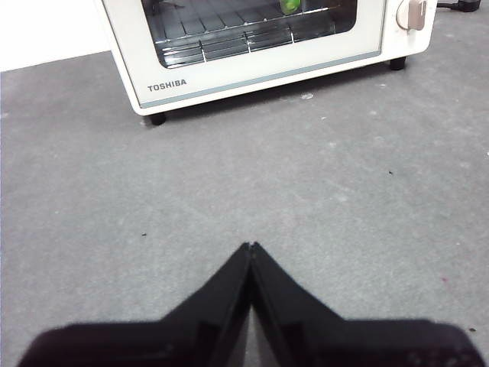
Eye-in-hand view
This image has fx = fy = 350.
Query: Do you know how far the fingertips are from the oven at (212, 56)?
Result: 30.6 centimetres
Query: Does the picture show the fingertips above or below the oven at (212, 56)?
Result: below
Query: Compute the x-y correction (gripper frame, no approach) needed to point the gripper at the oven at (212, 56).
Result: left: 4.2 centimetres; up: 6.8 centimetres
